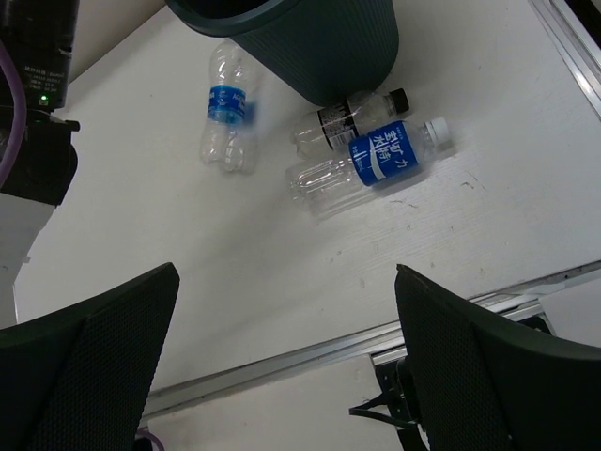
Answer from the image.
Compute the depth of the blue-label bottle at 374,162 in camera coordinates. about 17.2 inches
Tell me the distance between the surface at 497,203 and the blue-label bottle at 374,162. about 5.9 inches
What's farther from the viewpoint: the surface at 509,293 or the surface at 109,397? the surface at 509,293
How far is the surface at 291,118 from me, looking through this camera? about 22.2 inches
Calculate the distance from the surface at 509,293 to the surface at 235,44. about 21.4 inches
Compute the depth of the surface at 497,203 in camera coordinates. about 16.8 inches
